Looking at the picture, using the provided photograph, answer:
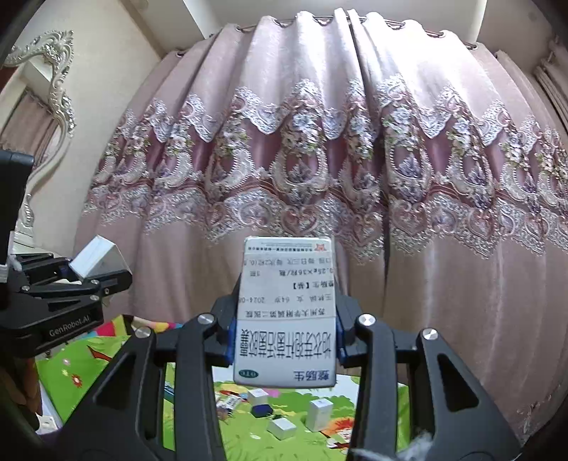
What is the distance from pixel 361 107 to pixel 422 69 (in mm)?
439

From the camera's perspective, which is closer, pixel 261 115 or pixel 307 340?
pixel 307 340

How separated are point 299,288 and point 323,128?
29.29 inches

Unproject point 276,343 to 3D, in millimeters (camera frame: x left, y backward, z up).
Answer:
(4, -74, -47)

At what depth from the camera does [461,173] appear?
0.519 metres

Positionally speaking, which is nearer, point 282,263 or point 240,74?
point 282,263

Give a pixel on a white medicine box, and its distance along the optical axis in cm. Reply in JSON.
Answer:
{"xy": [286, 312], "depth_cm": 8.1}

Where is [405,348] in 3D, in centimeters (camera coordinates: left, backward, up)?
(-4.5, -6.3, -4.8)

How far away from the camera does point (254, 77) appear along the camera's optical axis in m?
0.795

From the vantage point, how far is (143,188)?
2.616 ft

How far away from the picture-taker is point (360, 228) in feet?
2.017

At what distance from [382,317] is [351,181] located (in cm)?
43.2

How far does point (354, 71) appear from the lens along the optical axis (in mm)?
682

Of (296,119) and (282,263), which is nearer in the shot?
(282,263)

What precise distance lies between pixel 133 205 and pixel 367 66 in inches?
44.71

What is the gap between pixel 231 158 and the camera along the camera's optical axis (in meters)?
0.724

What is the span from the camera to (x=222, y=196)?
705mm

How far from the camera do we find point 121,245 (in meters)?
0.707
